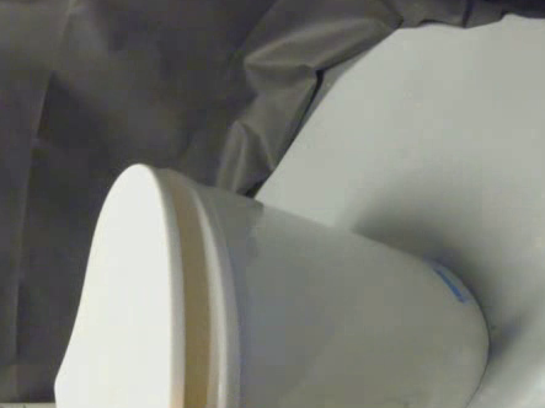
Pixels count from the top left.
Checking: how far is the surface at column 257, row 122 from my camera right now in cm? -> 94.9
Tell me which of the surface at column 427, row 150 and the surface at column 539, row 130 is more distant from the lens. -> surface at column 427, row 150
Let me know whether the surface at column 124, row 155 is farther from the camera than 200cm. -> No
Is the surface at column 128, row 95 further away from the camera than the surface at column 455, row 143? -> Yes
depth of the surface at column 353, row 31
Use cm. -> 70.9
Estimate, in the real 3D scene, the distance from the surface at column 427, row 150 to the surface at column 257, row 122. Use cm. -> 48.4
